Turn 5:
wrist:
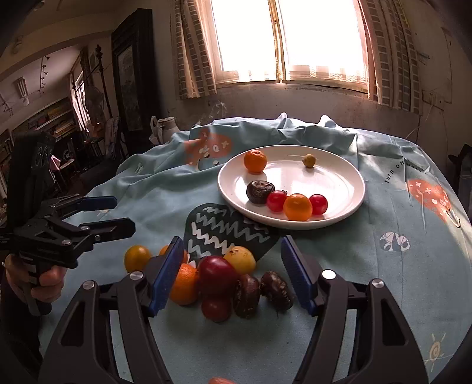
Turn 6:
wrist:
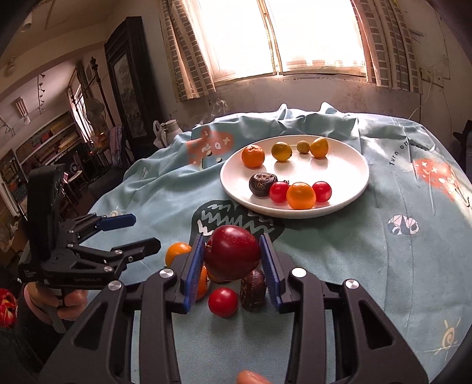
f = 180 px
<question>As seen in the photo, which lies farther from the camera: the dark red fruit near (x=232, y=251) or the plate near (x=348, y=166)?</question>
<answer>plate</answer>
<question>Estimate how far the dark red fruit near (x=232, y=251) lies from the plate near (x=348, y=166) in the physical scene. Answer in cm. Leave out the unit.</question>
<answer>28.1</answer>
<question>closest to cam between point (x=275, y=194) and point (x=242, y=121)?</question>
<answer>point (x=275, y=194)</answer>
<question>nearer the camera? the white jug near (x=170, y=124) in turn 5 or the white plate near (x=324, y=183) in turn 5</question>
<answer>white plate</answer>
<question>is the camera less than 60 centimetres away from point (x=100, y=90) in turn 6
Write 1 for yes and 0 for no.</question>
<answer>0</answer>
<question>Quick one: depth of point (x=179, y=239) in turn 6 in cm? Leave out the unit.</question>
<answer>25.4</answer>
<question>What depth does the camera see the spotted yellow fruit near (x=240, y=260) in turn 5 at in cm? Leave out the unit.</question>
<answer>17.6</answer>
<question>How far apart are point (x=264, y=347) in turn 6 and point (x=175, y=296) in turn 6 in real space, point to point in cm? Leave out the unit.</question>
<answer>12.1</answer>
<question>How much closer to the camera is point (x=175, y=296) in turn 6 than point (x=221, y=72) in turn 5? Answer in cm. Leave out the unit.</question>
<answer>105.4</answer>
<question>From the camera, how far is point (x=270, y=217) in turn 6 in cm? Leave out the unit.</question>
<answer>23.9</answer>
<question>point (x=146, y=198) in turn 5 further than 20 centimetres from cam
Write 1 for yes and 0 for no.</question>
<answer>1</answer>
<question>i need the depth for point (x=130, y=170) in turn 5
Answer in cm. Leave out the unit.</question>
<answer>45.3</answer>
